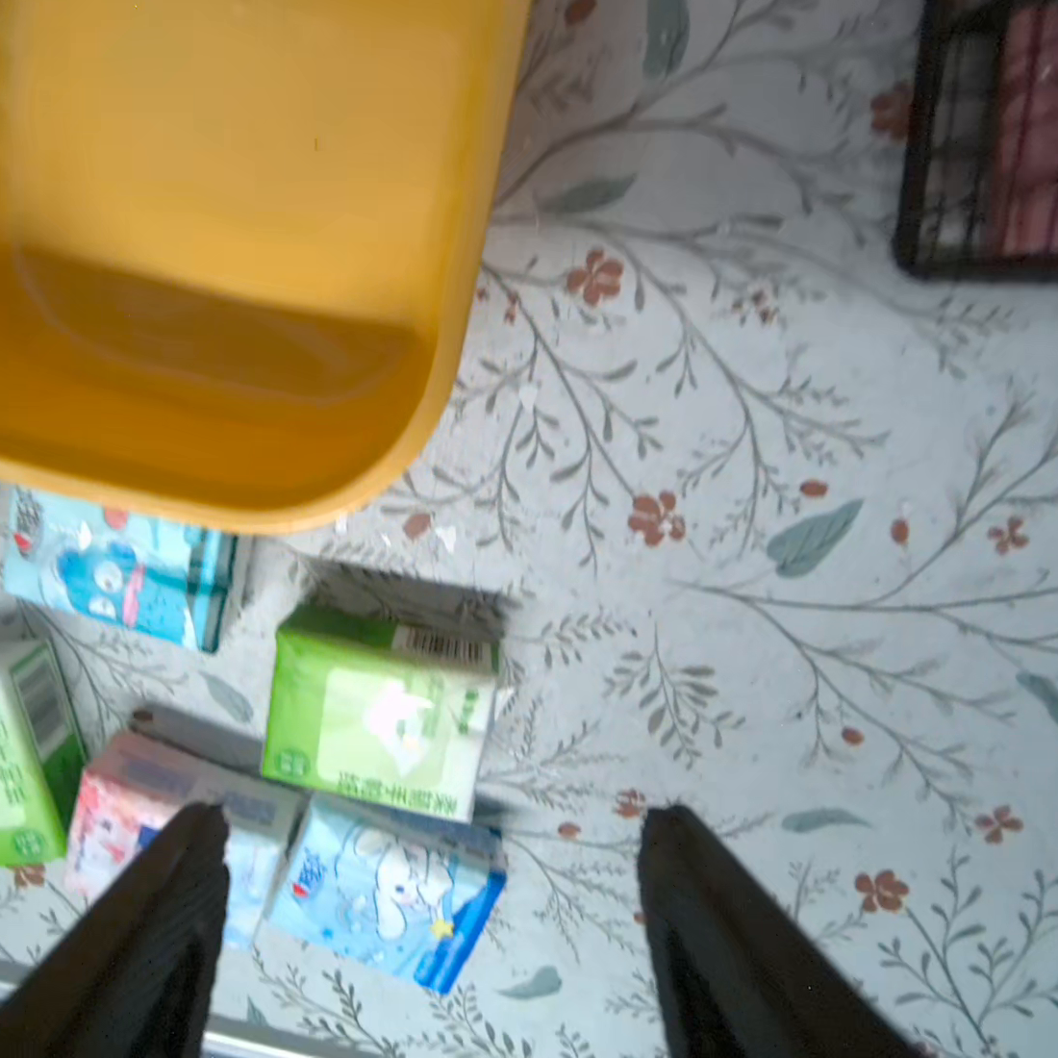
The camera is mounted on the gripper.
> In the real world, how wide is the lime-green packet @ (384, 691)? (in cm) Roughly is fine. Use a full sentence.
Side to side, the width of the lime-green packet @ (384, 691) is about 7 centimeters.
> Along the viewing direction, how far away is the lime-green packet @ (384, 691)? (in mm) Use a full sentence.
The lime-green packet @ (384, 691) lies at roughly 209 millimeters from the camera.
